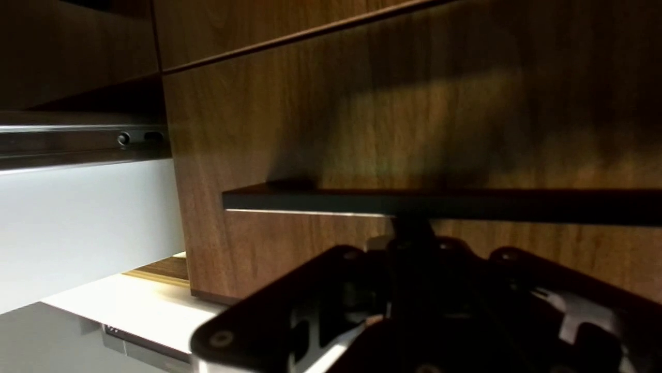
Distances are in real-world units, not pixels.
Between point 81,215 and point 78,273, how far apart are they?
36 millimetres

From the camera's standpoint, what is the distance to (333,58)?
0.640 feet

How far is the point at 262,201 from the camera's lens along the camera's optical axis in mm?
178

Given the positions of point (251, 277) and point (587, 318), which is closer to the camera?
point (587, 318)

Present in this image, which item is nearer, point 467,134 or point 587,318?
point 587,318

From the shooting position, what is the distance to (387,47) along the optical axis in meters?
0.181

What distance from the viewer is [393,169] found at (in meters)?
0.191

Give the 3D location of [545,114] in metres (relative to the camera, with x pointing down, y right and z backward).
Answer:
(-0.030, 0.087, -0.157)

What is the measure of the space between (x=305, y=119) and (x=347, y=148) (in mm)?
30

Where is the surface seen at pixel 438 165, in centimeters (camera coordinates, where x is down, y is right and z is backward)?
(-1.1, 4.9, -18.0)

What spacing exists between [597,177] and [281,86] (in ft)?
0.516

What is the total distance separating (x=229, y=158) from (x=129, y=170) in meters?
0.073

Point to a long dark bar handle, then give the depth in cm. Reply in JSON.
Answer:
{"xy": [320, 202], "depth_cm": 16.4}

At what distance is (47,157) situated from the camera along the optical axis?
21.5 centimetres

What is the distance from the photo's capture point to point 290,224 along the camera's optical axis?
0.227m

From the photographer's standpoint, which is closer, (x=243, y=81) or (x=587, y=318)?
(x=587, y=318)

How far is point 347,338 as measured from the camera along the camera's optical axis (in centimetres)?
11.8

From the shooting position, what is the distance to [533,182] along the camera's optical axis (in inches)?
6.40
